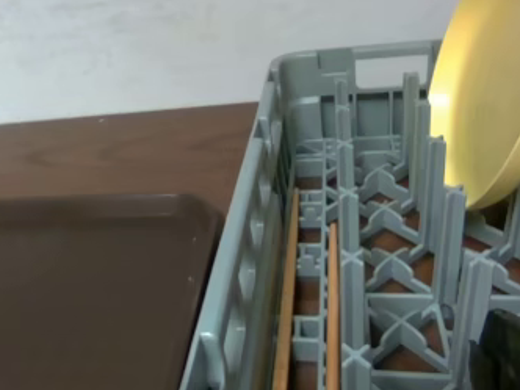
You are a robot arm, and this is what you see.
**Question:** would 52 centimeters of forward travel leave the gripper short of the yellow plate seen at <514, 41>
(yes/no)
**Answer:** no

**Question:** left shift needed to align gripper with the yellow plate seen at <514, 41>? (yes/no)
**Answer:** no

